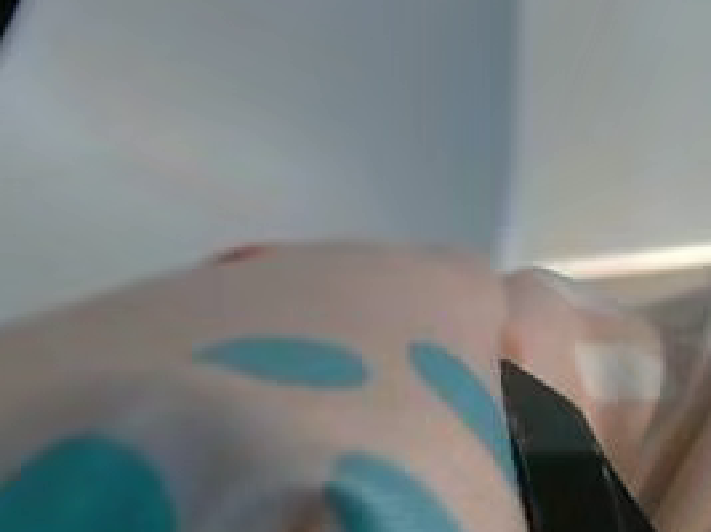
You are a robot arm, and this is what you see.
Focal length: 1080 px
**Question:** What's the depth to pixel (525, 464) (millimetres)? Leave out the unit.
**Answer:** 79

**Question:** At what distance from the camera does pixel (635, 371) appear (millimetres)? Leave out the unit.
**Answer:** 112

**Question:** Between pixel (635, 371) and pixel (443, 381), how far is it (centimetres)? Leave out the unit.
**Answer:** 4.3

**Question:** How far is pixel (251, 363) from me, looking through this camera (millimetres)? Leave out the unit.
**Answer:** 73

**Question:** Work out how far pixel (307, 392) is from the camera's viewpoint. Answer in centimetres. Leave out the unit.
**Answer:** 7.0

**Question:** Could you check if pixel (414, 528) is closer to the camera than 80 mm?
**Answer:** yes

